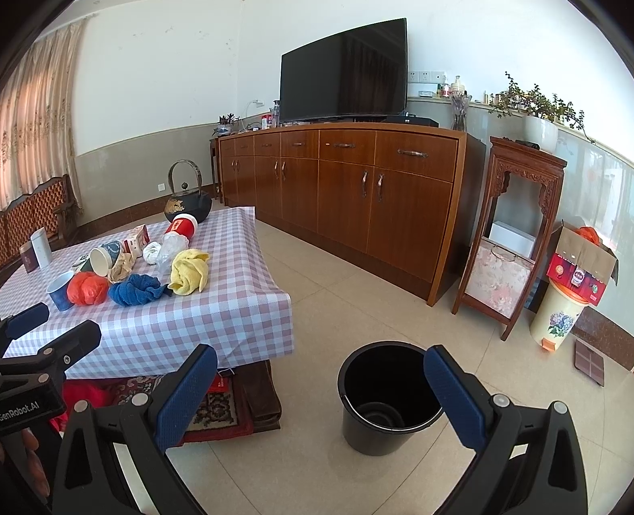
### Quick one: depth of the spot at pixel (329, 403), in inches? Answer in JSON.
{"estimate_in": 24.9}

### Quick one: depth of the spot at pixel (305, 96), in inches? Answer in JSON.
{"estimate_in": 62.4}

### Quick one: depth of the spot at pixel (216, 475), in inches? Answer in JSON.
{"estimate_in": 15.8}

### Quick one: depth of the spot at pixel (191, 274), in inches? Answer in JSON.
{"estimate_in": 13.5}

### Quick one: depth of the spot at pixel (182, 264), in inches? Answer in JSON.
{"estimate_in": 13.8}

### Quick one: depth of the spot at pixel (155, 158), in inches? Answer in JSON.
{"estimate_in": 88.3}

